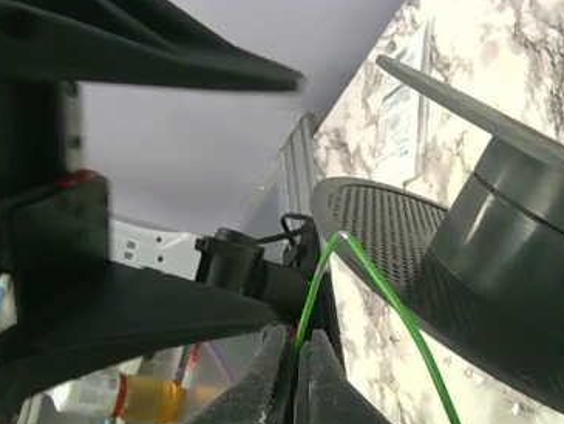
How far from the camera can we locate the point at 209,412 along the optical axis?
0.301 feet

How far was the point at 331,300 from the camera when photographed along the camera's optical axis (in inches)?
24.98

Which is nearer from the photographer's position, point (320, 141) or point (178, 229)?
point (320, 141)

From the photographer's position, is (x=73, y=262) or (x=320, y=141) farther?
(x=320, y=141)

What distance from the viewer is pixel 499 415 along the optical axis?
14.87 inches

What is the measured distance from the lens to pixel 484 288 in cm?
24.2

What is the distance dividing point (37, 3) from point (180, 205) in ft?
2.583

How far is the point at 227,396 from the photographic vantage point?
0.322 ft

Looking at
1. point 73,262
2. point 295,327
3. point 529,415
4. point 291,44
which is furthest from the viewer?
point 291,44

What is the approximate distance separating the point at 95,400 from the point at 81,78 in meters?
0.844

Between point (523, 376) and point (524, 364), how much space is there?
1.0cm

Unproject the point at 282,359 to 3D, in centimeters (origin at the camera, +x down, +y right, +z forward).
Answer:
(2.9, 0.0, 11.6)

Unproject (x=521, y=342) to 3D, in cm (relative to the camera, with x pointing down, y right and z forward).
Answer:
(4.8, 8.8, 21.4)

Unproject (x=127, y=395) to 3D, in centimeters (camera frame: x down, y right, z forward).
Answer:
(28.7, -24.1, 94.8)

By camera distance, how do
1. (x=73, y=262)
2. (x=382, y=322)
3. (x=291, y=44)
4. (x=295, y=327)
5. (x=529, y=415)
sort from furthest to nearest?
(x=291, y=44), (x=295, y=327), (x=382, y=322), (x=529, y=415), (x=73, y=262)

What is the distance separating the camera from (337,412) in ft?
0.289

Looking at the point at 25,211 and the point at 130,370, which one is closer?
the point at 25,211

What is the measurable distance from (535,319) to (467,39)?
379 mm

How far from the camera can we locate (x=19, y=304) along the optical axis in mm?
222

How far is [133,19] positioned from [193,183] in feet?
2.470

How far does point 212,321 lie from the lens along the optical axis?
0.729 ft

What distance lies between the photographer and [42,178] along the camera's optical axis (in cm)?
23.0

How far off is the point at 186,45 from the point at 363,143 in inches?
19.69
